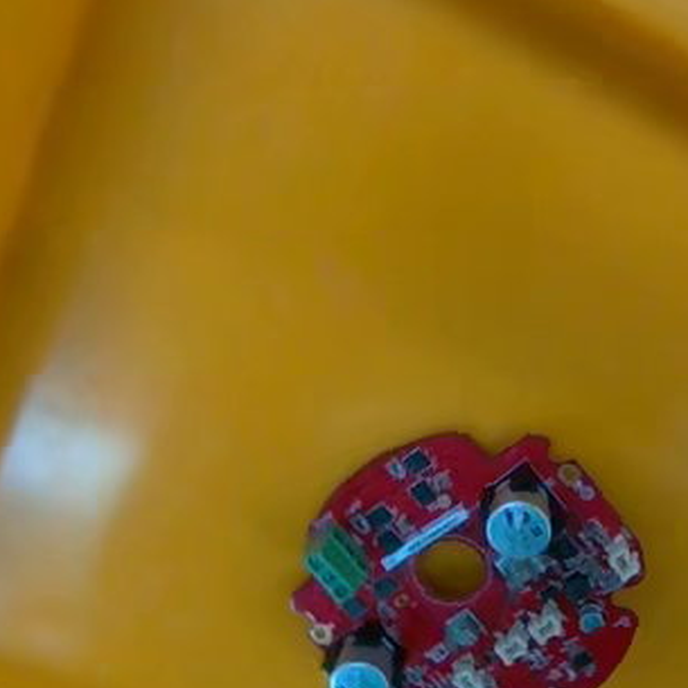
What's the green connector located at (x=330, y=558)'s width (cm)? 1.8
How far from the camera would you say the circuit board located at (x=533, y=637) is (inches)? 9.5
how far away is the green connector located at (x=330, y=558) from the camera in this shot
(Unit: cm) 23.1
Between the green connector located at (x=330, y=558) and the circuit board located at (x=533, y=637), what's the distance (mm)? 60
